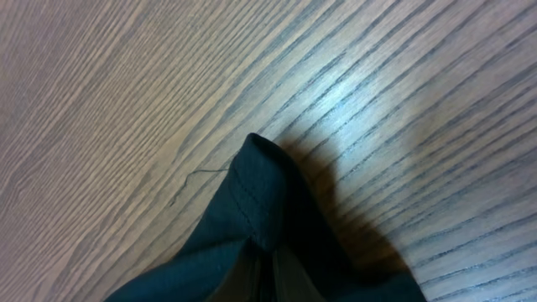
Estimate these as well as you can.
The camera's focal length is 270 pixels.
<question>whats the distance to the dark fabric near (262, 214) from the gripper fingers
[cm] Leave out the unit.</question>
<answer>5.5</answer>
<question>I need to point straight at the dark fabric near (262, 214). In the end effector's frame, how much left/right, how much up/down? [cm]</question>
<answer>left: 0.2, then down: 2.3</answer>
